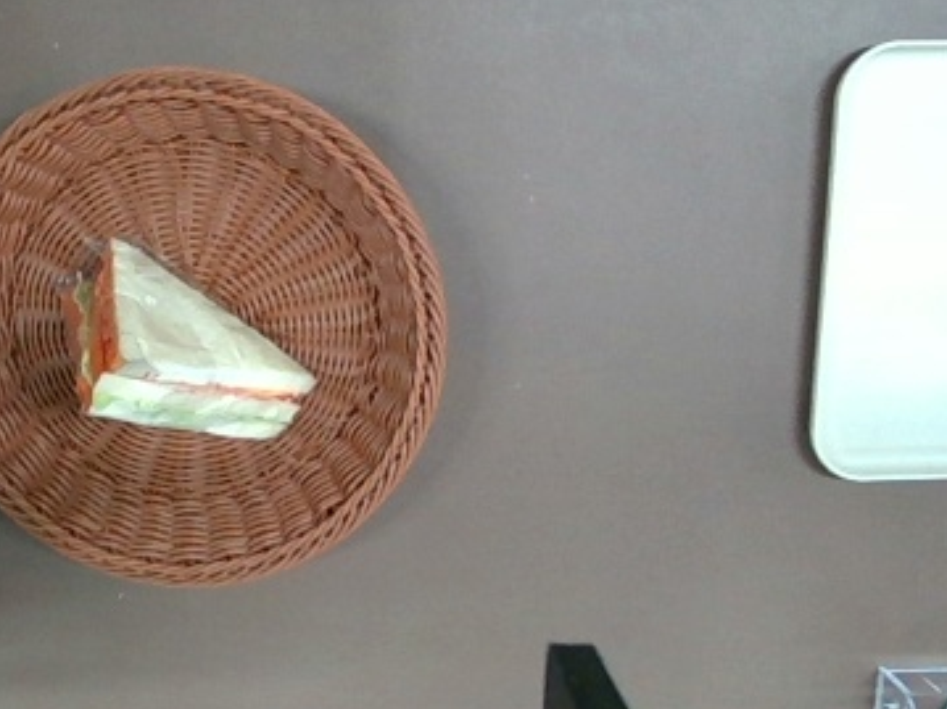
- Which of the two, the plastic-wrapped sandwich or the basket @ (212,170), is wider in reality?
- The basket.
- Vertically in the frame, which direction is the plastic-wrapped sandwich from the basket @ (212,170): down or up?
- Down.
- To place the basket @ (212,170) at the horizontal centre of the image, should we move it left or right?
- Right.
